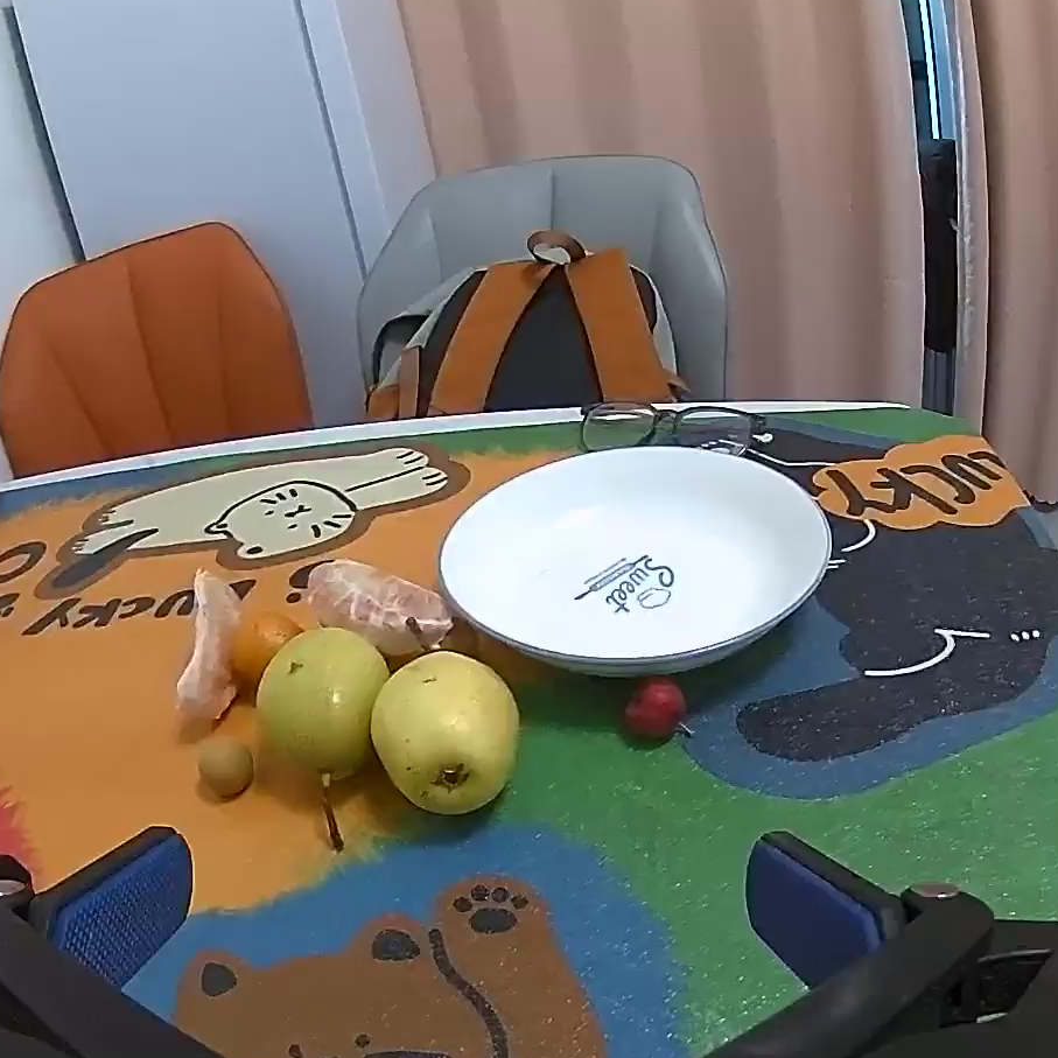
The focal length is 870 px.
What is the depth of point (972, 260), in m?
1.392
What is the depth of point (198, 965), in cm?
32.4
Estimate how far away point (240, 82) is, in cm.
108.4
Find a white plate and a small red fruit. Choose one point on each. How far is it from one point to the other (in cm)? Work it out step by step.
White plate: pixel (643, 559), depth: about 48.7 cm
Small red fruit: pixel (656, 712), depth: about 37.0 cm
Gap in the image plane: about 7.8 cm
Depth gap = 48.7 - 37.0 = 11.7 cm
Total distance = sqrt(gap in the image plane^2 + depth gap^2) = sqrt(7.8^2 + 11.7^2) = 14.1 cm
